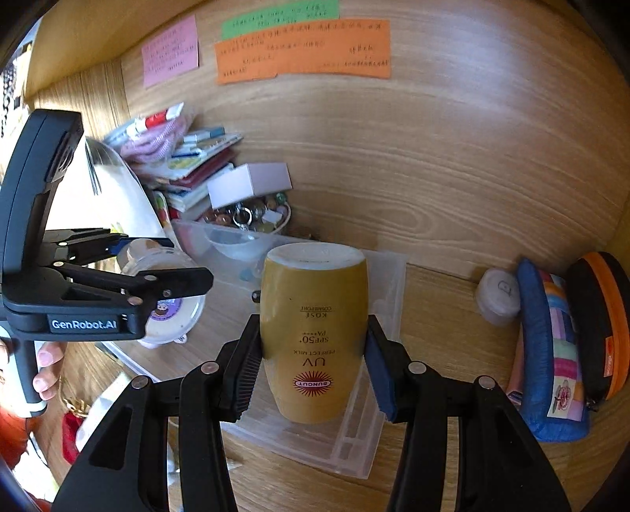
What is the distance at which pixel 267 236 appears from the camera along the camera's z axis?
0.727 ft

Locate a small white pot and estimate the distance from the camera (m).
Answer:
(498,295), 0.211 m

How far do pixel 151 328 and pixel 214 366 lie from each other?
97 mm

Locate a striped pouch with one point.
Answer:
[551,346]

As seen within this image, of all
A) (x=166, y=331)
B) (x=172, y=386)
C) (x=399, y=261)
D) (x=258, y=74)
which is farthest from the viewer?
(x=258, y=74)

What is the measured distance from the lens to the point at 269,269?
0.092 metres

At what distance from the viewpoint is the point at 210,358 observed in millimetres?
210

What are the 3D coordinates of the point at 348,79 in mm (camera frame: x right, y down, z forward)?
(36, -176, 185)

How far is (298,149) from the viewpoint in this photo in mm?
261

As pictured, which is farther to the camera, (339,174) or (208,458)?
(339,174)

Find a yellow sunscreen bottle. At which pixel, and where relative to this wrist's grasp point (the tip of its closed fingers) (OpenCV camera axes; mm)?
(312, 326), offset (0, -13, -42)

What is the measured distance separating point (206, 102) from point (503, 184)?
0.371 m

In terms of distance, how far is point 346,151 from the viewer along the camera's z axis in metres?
0.240

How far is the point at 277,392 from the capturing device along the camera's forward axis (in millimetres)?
101

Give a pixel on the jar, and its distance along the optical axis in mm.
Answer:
(165, 311), 141 mm

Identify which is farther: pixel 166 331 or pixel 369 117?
pixel 369 117

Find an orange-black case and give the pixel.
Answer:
(603, 315)

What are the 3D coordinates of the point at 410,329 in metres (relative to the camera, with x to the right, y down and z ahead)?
(0.100, 0.068, 0.226)

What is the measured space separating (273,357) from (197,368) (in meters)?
0.035

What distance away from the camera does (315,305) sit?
86mm

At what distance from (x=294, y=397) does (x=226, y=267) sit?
218 mm

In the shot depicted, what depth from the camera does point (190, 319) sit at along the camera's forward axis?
154 millimetres
